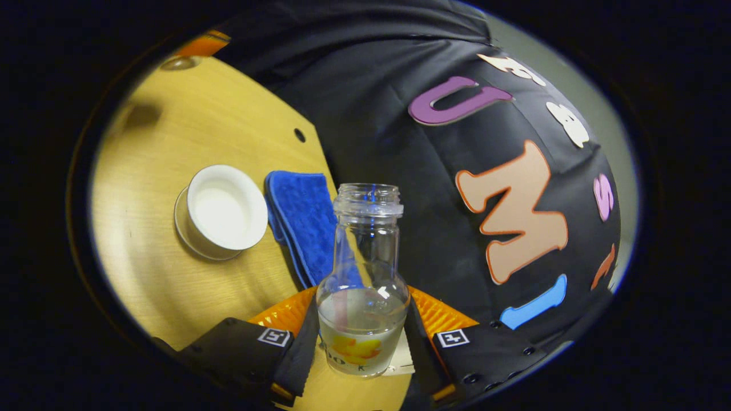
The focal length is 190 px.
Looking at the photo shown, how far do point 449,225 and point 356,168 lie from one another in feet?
1.148

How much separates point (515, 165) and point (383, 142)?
421 millimetres

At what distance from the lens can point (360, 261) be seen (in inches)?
3.80

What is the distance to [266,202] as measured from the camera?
0.278 m

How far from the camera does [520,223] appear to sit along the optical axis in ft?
1.232

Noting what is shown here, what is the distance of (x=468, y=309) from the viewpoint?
411mm

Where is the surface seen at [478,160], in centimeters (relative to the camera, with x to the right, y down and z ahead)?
(32.0, -16.1, 43.0)

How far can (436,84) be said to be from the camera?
1.508ft

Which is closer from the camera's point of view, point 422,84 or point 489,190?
point 489,190

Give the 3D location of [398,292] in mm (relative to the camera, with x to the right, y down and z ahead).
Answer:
(19, 56, 97)

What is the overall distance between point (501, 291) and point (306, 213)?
58.5cm

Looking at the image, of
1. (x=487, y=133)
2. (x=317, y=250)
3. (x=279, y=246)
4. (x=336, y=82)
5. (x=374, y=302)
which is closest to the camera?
(x=374, y=302)

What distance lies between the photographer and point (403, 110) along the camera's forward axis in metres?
0.493

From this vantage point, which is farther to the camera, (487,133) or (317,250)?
(487,133)

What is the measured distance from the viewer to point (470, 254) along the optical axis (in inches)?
16.96

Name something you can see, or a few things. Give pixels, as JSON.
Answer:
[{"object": "water bottle", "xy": [363, 279]}]

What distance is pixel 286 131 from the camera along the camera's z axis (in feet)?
1.511

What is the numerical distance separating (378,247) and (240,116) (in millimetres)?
441
